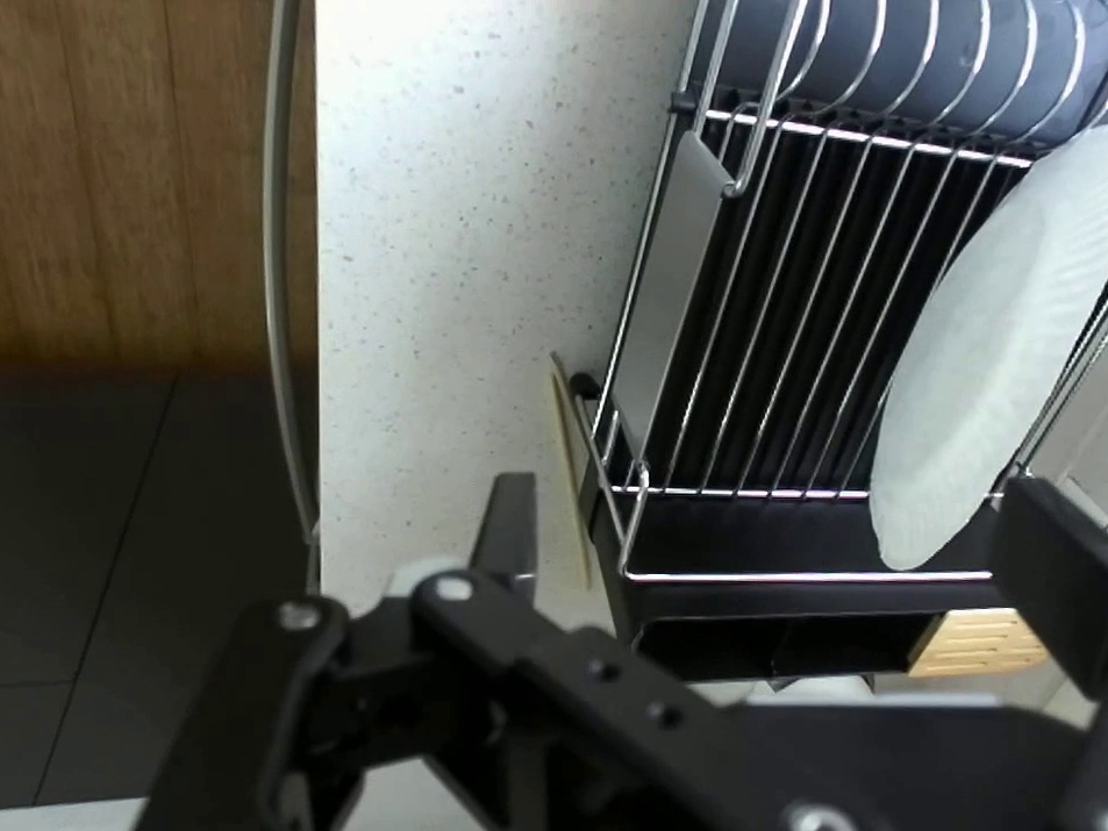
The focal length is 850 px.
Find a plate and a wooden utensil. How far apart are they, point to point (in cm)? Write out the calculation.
Plate: at (1001, 355), depth ≈ 34.0 cm
Wooden utensil: at (977, 642), depth ≈ 53.1 cm
Gap in the image plane ≈ 18.1 cm
Depth gap = 53.1 - 34.0 = 19.1 cm
Total distance = √(gap in the image plane² + depth gap²) = √(18.1² + 19.1²) = 26.3 cm
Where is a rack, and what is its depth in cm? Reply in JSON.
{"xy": [784, 307], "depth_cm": 47.3}
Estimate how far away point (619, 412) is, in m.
0.47
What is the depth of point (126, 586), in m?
1.05
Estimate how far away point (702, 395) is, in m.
0.49
